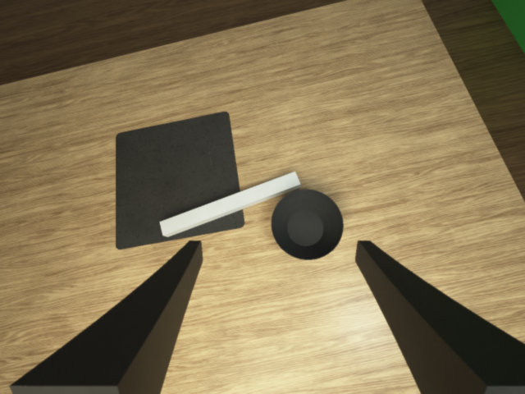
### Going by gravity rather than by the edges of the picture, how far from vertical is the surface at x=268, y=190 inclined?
roughly 89 degrees

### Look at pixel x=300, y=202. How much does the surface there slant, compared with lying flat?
roughly 59 degrees

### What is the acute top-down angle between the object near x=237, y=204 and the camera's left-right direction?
roughly 20 degrees

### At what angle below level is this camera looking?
roughly 73 degrees

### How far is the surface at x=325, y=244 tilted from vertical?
roughly 31 degrees

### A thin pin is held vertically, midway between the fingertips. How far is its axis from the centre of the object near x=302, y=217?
roughly 8.5cm

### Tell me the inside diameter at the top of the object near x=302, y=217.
roughly 13.0cm

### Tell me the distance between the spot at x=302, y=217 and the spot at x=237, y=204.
roughly 13.5cm

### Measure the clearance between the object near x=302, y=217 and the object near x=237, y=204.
roughly 2.9cm

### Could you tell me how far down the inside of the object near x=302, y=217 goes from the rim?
roughly 5.2cm

